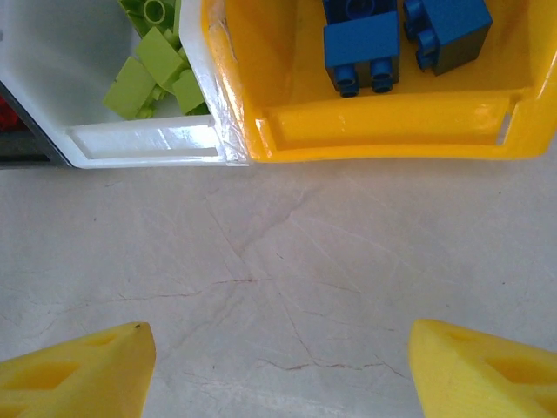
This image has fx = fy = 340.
### Is the hand placed to the left of the white bin near x=64, y=48? (Y/N)
N

### Going by the photo, to move the blue lego near x=449, y=30 to where the orange-yellow bin near x=265, y=43 is, would you go right or left?
left

### As seen in this image, should the gripper go down or up to get clear of the blue lego near x=449, y=30?
down

